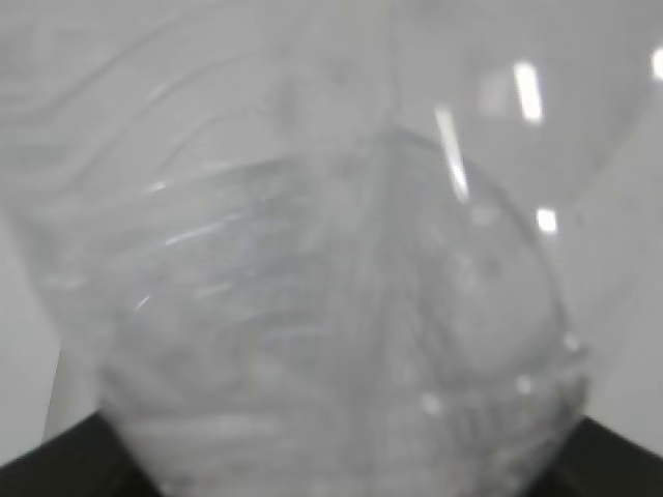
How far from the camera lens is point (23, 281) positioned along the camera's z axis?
1.155 ft

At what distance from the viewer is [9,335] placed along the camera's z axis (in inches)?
13.49

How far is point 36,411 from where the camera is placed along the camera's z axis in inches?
14.23

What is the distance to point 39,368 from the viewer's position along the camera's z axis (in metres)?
0.368

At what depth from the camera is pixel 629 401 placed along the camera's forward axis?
275 millimetres

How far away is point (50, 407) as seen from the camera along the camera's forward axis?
0.363m

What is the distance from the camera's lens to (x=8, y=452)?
0.342 meters
